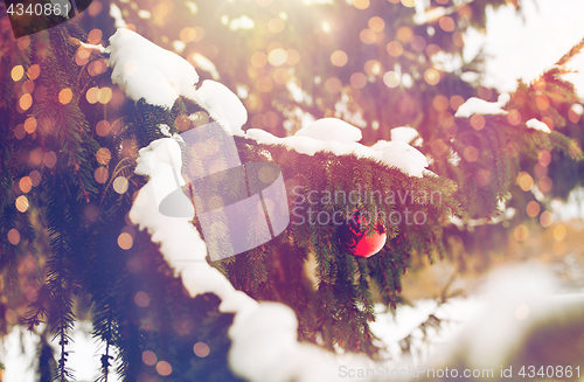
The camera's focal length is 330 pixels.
**Question:** I'm about to grab the red christmas ball. How wide is it in inches? Answer in a sentence.
**Answer:** The red christmas ball is roughly 2.8in across.

**Question:** What's the depth to the red christmas ball in inches? Answer in a sentence.
**Answer:** The depth of the red christmas ball is 18.4in.

